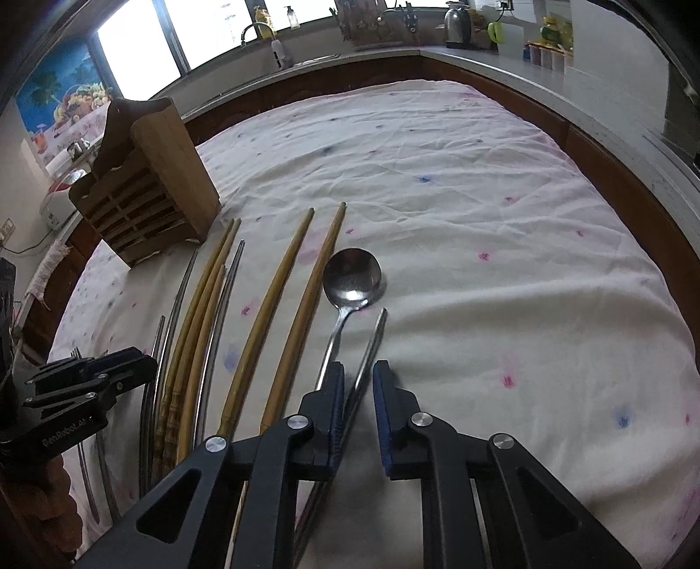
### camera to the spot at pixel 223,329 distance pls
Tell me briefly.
Approximately 16.2cm.

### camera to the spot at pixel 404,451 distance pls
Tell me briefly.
Approximately 6.4cm.

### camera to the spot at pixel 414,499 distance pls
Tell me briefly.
Approximately 8.9cm.

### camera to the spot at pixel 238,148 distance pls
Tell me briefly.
Approximately 36.2cm.

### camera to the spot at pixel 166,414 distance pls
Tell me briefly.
Approximately 13.1cm.

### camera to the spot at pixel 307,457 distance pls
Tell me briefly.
Approximately 6.4cm.

